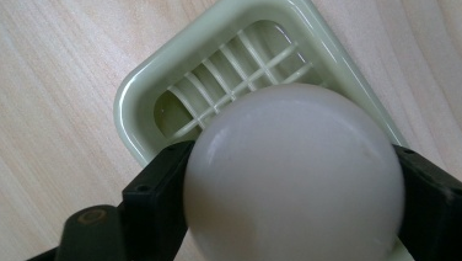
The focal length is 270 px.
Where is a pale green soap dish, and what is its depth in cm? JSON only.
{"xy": [259, 42], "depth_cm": 11.6}
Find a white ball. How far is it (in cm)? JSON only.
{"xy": [294, 187], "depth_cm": 7.0}
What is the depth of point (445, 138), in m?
0.128
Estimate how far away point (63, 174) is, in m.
0.136
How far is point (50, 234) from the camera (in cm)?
14.2
